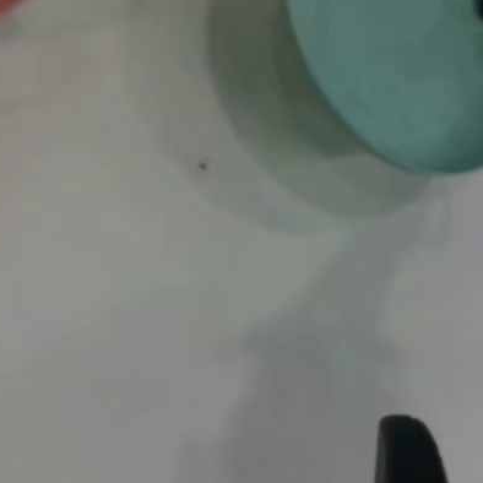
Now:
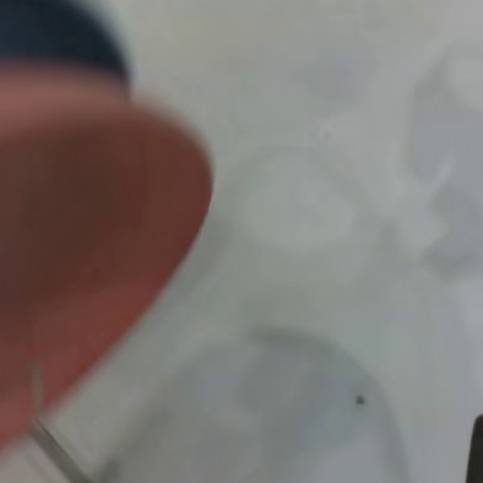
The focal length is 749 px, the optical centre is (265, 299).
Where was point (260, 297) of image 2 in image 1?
[152, 54]
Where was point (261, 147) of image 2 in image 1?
out of view
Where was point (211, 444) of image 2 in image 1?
[64, 131]
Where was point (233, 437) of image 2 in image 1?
[85, 136]
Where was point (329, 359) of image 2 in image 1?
[189, 125]
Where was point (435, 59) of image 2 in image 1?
out of view
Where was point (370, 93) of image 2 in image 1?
out of view
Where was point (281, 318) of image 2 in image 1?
[163, 77]
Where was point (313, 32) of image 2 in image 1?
out of view
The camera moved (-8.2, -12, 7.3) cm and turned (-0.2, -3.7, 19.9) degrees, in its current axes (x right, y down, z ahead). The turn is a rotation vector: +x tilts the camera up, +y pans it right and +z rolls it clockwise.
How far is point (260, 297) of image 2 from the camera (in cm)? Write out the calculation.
In image 1: (152, 54)
Lens distortion: small
Corrected for the turn = (152, 54) rotated by (0.2, 3.7, -19.9) degrees = (124, 98)
Shift in y = 98 - 297 = -199 px
Pixels from centre = 98 - 299 = -201 px
Depth = (focal length * move down - pixels from centre * move ahead) / shift = (749 * (-12) - (-201) * 7.3) / (-199) = (-8988 - (-1467.3)) / (-199) = -7520.7 / (-199) = 37.8 cm
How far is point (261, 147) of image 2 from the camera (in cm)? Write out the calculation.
In image 1: out of view, so can't triangulate
Depth: about 41.9 cm
